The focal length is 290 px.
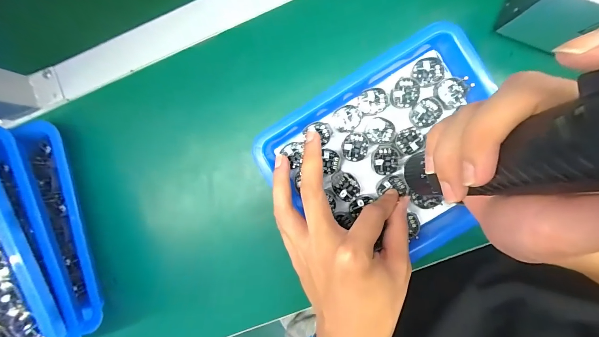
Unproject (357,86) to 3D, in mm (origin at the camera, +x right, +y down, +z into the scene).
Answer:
(56, -79, 285)

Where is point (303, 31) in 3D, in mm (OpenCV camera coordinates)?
(4, -151, 325)

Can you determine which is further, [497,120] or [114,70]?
[114,70]

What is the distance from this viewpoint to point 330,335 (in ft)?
0.788

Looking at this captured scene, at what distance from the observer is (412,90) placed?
274 millimetres

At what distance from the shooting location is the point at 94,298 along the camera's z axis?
294 millimetres

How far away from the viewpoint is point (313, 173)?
0.234 metres

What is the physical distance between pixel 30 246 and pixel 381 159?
0.319m

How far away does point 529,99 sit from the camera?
0.417 ft

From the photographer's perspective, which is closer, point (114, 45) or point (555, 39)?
point (555, 39)

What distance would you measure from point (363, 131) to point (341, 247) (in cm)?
11.9

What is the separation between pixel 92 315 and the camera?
11.59 inches

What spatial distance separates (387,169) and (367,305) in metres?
0.123

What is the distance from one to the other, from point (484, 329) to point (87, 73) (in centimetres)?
45.1

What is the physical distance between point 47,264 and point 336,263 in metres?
0.249

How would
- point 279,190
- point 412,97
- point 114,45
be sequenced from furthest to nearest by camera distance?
1. point 114,45
2. point 412,97
3. point 279,190

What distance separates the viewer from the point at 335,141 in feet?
0.921

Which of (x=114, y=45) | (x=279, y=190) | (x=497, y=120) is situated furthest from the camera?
(x=114, y=45)

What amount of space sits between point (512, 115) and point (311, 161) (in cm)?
13.8

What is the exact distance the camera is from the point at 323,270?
228 mm

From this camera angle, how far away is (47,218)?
26.9cm

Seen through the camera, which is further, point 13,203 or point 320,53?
point 320,53

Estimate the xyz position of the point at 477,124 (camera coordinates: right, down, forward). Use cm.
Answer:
(8.3, -2.0, 13.6)
